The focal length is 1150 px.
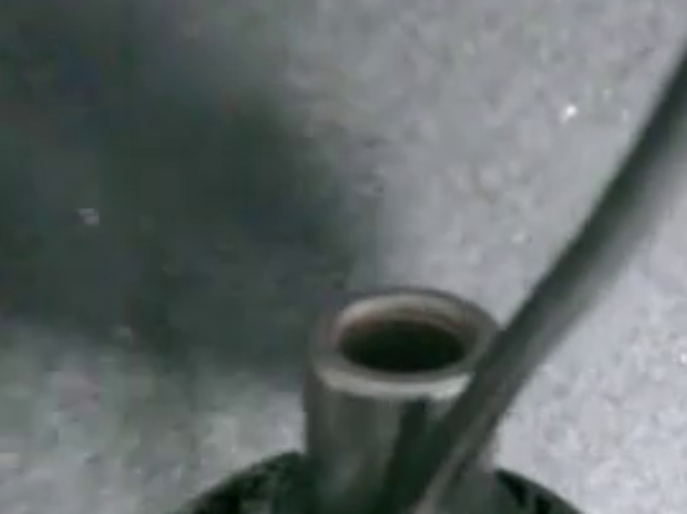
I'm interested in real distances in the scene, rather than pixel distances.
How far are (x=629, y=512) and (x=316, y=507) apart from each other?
0.184 ft

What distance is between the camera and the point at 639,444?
150 millimetres

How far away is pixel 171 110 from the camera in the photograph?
5.56 inches

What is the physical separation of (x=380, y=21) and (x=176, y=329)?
0.04 m

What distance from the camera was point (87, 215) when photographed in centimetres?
14.3

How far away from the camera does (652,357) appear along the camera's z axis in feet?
0.49

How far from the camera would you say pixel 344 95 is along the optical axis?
0.14 metres

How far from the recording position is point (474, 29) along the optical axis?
141 mm

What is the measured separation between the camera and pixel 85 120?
0.14 m

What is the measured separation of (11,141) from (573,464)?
0.267ft

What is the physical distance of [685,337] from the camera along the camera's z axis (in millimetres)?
148

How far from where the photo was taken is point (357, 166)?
5.63 inches

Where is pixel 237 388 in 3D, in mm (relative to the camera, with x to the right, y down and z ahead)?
(-13, 17, 147)

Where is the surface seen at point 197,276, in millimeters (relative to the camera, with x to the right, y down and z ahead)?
(-18, 2, 144)

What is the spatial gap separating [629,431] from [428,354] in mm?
46

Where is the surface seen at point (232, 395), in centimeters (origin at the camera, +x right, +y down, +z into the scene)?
(-1.4, 1.8, 14.7)

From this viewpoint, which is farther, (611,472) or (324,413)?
(611,472)

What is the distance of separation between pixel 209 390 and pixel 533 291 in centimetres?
4.3
